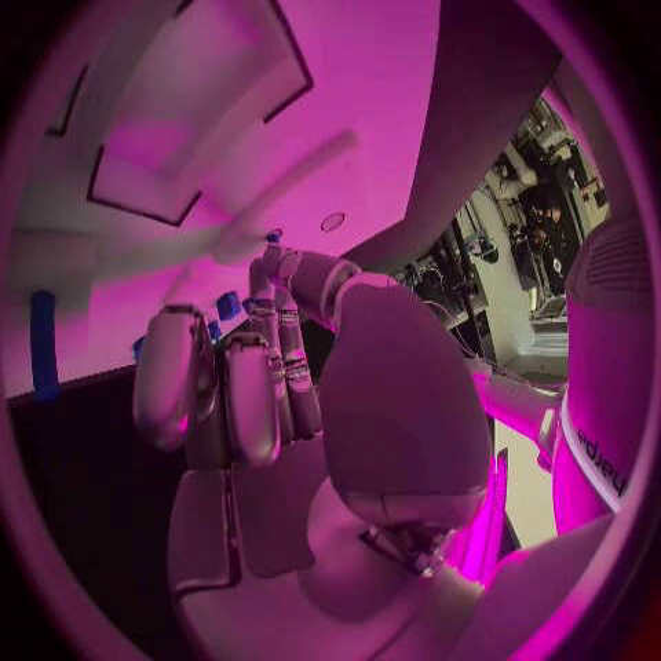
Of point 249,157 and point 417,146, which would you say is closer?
point 249,157

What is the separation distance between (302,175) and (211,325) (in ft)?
0.576

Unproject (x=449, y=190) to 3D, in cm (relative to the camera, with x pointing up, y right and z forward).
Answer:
(15.1, 16.7, 18.9)

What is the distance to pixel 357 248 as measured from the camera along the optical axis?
0.256 m

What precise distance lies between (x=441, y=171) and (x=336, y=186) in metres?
0.126

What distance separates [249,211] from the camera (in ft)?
0.316

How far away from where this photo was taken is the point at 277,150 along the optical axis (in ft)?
0.235

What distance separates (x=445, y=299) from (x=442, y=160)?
1.402m

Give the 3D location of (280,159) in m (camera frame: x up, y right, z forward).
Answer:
(0.069, -0.023, 0.076)

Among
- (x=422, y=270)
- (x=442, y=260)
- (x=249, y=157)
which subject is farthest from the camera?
(x=422, y=270)

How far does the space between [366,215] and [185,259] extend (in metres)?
0.164

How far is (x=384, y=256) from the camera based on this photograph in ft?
1.220

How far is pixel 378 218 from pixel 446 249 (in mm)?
449

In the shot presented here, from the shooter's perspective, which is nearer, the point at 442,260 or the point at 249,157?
the point at 249,157

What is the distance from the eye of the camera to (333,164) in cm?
9.4

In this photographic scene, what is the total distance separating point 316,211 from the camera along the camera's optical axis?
126mm

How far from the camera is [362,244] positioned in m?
0.250

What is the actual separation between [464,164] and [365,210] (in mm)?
131

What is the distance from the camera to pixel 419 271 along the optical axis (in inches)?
44.65

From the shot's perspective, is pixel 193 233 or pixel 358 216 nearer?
pixel 193 233

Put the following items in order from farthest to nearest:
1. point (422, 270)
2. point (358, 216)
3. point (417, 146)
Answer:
point (422, 270) > point (358, 216) > point (417, 146)

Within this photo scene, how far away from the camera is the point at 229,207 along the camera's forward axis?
0.088 m

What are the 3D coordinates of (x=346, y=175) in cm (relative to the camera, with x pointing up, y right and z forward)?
(8.3, 1.4, 10.8)
